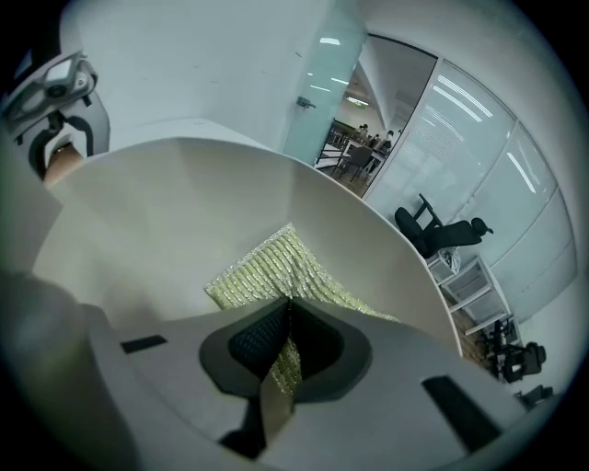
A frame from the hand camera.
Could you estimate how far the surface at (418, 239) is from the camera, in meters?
1.150 m
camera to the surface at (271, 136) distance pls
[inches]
45.6 in
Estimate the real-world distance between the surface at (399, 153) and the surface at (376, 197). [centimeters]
66.2 cm
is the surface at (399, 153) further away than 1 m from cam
yes
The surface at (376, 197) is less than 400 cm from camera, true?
yes
